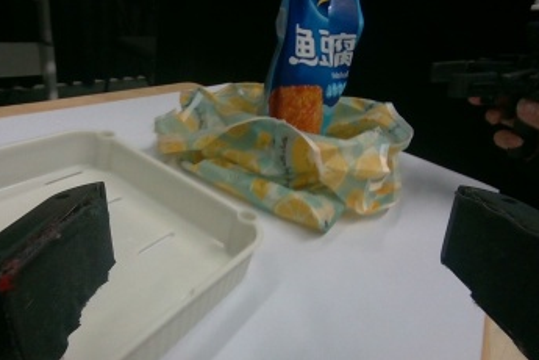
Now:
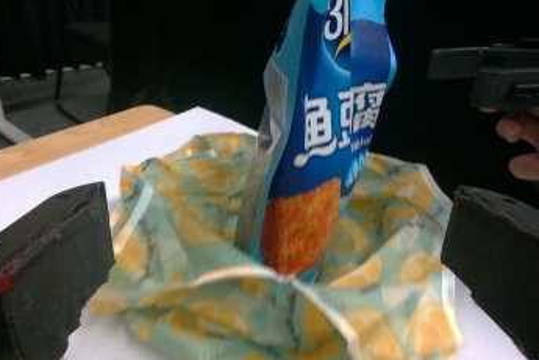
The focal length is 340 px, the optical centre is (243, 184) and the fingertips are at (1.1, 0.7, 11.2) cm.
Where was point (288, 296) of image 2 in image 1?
[282, 137]
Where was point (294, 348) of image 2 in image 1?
[286, 179]
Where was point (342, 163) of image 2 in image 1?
[322, 77]
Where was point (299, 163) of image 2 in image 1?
[292, 62]
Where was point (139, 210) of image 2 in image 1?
[194, 103]
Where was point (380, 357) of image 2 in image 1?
[334, 169]
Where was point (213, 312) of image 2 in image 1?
[237, 157]
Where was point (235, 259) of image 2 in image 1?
[251, 116]
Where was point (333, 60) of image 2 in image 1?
[316, 8]
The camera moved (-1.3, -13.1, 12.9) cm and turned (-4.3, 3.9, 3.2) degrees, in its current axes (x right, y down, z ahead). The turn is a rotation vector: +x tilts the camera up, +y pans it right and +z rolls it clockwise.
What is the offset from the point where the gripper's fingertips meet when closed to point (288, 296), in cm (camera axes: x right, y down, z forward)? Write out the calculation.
Same point in image 1: (282, 137)
Lens distortion: small
Without the rotation = (282, 137) rotated by (4.3, -3.9, -3.2) degrees = (256, 110)
Disparity in y = 110 - 296 = -186 px
Pixels from centre = 110 - 184 = -74 px
Depth = (focal length · move down - pixels from centre · move ahead) / disparity = (340 · (-13.1) - (-74) · 12.9) / (-186) = (-4454 - (-954.6)) / (-186) = -3499.4 / (-186) = 18.8 cm
Right of the camera = (x - centre x) · depth / focal length = (288 - 243) · 18.8 / 340 = 2.5 cm
Down from the camera = (y - centre y) · depth / focal length = (296 - 184) · 18.8 / 340 = 6.2 cm
Offset = (right, down, depth) - fingertips = (2.5, 6.2, 18.8) - (1.1, 0.7, 11.2) = (1.4, 5.5, 7.6) cm
Would closing now pinch that exact spot? no
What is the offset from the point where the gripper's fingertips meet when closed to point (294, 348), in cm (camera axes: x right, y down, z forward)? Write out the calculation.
Same point in image 1: (286, 179)
Lens distortion: small
Without the rotation = (286, 179) rotated by (4.3, -3.9, -3.2) degrees = (262, 152)
Disparity in y = 152 - 348 = -196 px
Pixels from centre = 152 - 184 = -32 px
Depth = (focal length · move down - pixels from centre · move ahead) / disparity = (340 · (-13.1) - (-32) · 12.9) / (-196) = (-4454 - (-412.8)) / (-196) = -4041.2 / (-196) = 20.6 cm
Right of the camera = (x - centre x) · depth / focal length = (294 - 243) · 20.6 / 340 = 3.1 cm
Down from the camera = (y - centre y) · depth / focal length = (348 - 184) · 20.6 / 340 = 9.9 cm
Offset = (right, down, depth) - fingertips = (3.1, 9.9, 20.6) - (1.1, 0.7, 11.2) = (2.0, 9.2, 9.4) cm
Would closing now pinch that exact spot? no
